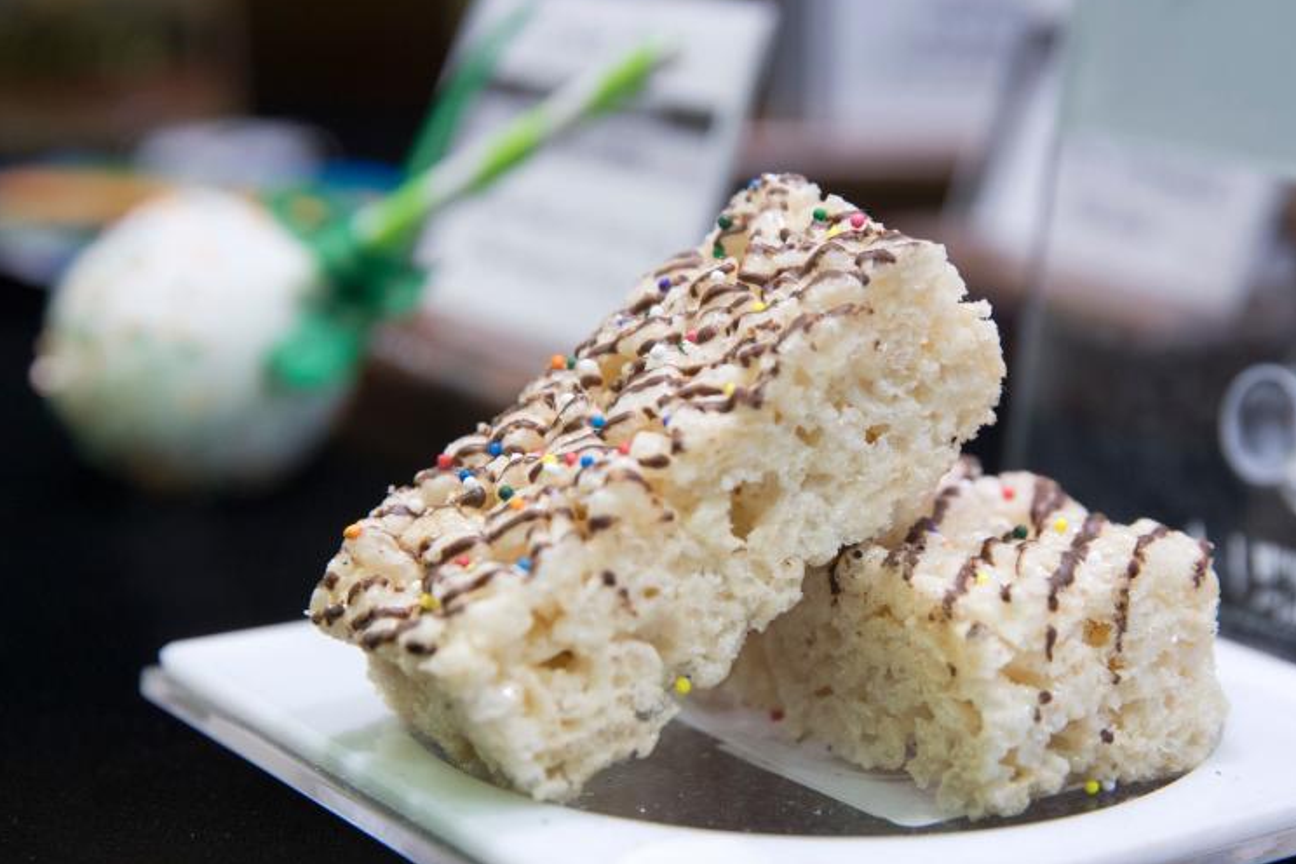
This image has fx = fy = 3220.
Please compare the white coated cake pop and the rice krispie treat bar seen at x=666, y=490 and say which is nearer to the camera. The rice krispie treat bar is closer.
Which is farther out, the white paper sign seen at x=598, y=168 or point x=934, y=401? The white paper sign seen at x=598, y=168 lies farther out.
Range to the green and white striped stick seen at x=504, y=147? I'd estimate 53.4 centimetres.
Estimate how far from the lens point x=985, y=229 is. Looks like 63.9 centimetres.
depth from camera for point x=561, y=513 Maybe 38.5 centimetres.
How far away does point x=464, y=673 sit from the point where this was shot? Approximately 37.8 centimetres.
